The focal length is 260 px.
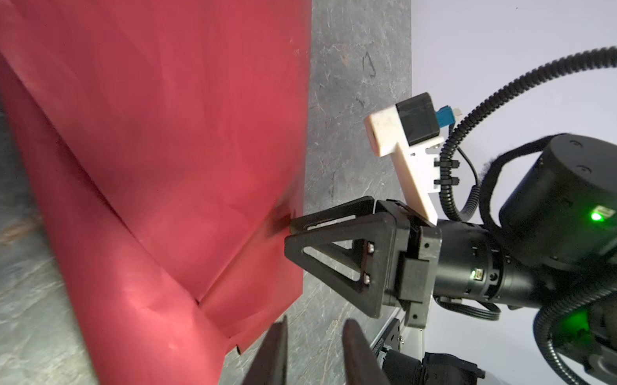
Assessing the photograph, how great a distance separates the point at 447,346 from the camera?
2.313 feet

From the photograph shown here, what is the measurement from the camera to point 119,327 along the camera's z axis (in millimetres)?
139

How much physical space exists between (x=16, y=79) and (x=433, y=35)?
0.726m

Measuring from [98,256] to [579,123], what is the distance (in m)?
0.739

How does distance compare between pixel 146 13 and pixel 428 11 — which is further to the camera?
pixel 428 11

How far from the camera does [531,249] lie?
0.166 meters

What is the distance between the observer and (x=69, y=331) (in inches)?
5.15

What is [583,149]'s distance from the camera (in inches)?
6.00

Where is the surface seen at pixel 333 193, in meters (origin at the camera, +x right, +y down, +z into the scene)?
(0.031, 0.001, 0.326)

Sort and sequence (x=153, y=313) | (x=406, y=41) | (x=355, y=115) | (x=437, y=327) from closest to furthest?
(x=153, y=313) < (x=355, y=115) < (x=406, y=41) < (x=437, y=327)

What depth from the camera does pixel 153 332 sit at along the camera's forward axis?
150 millimetres

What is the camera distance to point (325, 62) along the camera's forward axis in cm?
30.5

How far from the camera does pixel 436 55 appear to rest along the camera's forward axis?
0.620 metres

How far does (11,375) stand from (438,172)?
243 millimetres

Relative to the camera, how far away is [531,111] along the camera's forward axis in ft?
1.766

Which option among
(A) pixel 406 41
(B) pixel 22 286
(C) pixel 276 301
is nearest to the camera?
(B) pixel 22 286

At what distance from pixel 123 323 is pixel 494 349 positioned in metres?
0.795

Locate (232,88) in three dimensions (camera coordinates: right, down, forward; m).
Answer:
(-0.048, -0.062, 0.167)

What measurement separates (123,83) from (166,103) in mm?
19

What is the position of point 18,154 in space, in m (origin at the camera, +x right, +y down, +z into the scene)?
(-0.123, -0.015, 0.112)

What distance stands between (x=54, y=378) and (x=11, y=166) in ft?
0.309

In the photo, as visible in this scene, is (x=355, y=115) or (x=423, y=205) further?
(x=355, y=115)

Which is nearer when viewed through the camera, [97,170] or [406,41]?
[97,170]
